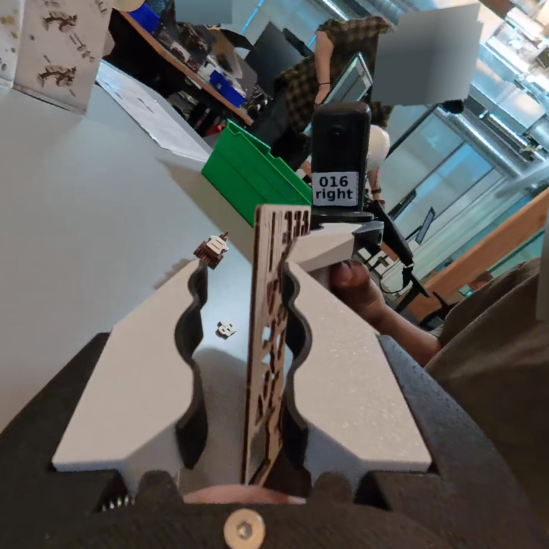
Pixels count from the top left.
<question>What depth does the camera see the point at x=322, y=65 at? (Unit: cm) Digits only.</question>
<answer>204.3</answer>
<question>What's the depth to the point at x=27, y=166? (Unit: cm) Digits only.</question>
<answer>27.6</answer>
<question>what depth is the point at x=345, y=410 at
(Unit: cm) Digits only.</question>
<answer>7.2</answer>
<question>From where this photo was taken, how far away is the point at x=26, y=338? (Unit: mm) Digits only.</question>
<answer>167</answer>
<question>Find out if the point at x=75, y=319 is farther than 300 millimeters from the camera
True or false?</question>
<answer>false</answer>
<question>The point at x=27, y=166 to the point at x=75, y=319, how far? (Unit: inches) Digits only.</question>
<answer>6.5</answer>
